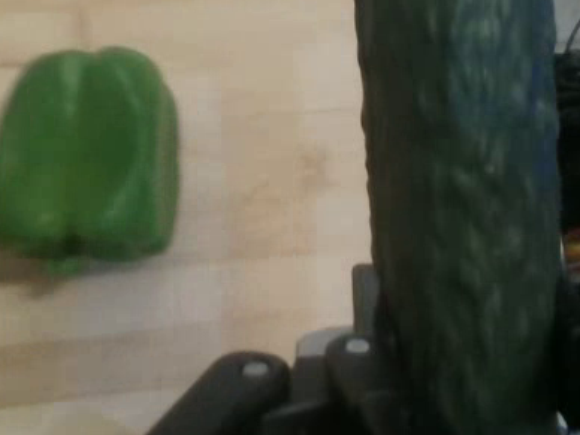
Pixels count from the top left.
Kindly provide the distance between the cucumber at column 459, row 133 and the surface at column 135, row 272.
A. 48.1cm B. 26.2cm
B
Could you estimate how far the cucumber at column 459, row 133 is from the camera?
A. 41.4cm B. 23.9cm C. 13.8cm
C
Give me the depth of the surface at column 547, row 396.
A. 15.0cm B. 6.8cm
A
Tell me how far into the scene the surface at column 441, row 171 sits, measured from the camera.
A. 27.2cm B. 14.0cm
B
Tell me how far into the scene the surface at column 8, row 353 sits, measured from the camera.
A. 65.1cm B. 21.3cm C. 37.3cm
C
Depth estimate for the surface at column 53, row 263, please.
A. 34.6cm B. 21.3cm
A
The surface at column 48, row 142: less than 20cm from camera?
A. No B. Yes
A
